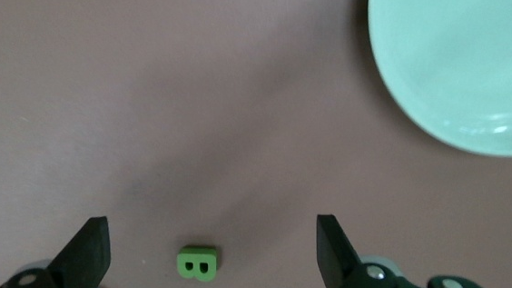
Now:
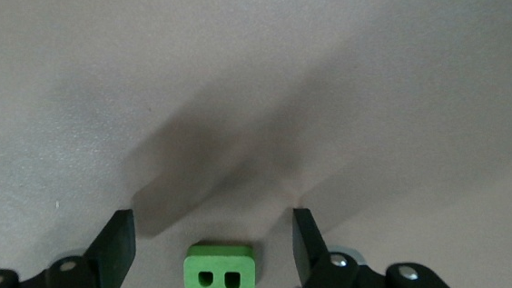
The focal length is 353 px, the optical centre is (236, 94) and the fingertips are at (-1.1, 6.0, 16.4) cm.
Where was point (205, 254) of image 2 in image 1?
[188, 252]
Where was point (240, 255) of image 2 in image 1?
[207, 254]
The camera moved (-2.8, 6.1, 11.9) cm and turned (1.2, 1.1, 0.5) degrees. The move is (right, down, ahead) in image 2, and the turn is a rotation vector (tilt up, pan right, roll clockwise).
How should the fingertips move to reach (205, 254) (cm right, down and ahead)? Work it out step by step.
In image 1: (188, 252)
Lens distortion: small
Without the rotation = (188, 252) rotated by (-1.2, -1.1, -0.5) degrees = (182, 262)
Disparity in x = 182 - 205 = -23 px
Pixels from centre = 182 - 236 = -54 px
Depth = (focal length * move right - pixels from centre * move ahead) / disparity = (353 * (-2.8) - (-54) * 11.9) / (-23) = (-988.4 - (-642.6)) / (-23) = -345.8 / (-23) = 15.0 cm
Right of the camera = (x - centre x) * depth / focal length = (205 - 236) * 15.0 / 353 = -1.3 cm
Down from the camera = (y - centre y) * depth / focal length = (254 - 94) * 15.0 / 353 = 6.8 cm
Offset = (right, down, depth) - fingertips = (-1.3, 6.8, 15.0) - (-1.1, 6.0, 16.4) = (-0.2, 0.8, -1.4) cm
Between the fingers? yes
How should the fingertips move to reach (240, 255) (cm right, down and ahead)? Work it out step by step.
In image 1: (207, 254)
Lens distortion: small
Without the rotation = (207, 254) rotated by (-1.2, -1.1, -0.5) degrees = (201, 264)
Disparity in x = 201 - 240 = -39 px
Pixels from centre = 201 - 236 = -35 px
Depth = (focal length * move right - pixels from centre * move ahead) / disparity = (353 * (-2.8) - (-35) * 11.9) / (-39) = (-988.4 - (-416.5)) / (-39) = -571.9 / (-39) = 14.7 cm
Right of the camera = (x - centre x) * depth / focal length = (240 - 236) * 14.7 / 353 = 0.2 cm
Down from the camera = (y - centre y) * depth / focal length = (255 - 94) * 14.7 / 353 = 6.7 cm
Offset = (right, down, depth) - fingertips = (0.2, 6.7, 14.7) - (-1.1, 6.0, 16.4) = (1.3, 0.7, -1.7) cm
Between the fingers? yes
